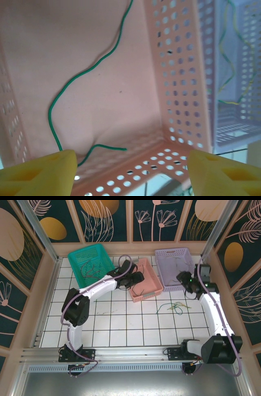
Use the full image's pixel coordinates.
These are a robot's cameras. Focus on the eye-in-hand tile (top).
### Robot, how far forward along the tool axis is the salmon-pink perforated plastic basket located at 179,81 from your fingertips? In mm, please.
Around 147 mm

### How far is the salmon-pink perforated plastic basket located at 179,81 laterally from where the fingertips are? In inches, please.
Right by 2.7 in

